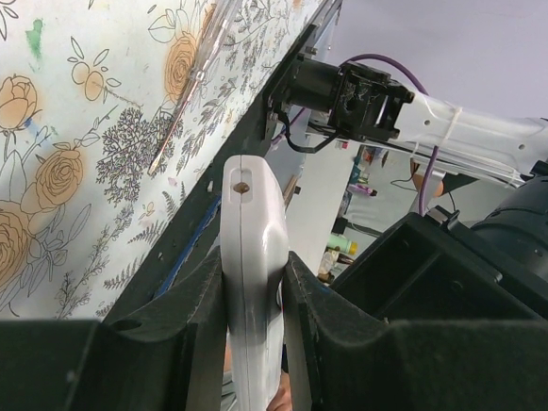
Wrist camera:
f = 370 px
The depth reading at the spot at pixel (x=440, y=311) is 6.5 in.
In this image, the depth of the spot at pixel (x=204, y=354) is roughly 3.1 in.
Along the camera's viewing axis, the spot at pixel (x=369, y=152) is 139.6 in out.
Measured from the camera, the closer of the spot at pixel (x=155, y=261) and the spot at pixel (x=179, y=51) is the spot at pixel (x=179, y=51).
